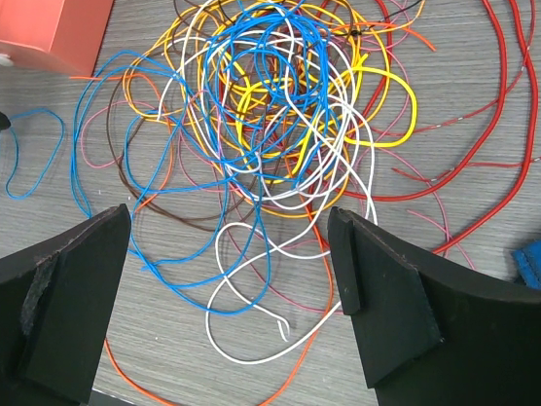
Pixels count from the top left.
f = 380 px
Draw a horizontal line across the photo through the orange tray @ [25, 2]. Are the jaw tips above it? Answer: No
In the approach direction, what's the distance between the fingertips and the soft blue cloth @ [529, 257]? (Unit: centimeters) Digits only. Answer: 2.6
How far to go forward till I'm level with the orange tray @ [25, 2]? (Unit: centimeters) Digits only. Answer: 35.1
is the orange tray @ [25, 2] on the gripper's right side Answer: No
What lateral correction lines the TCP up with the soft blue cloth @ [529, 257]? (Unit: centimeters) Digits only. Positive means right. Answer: +18.1
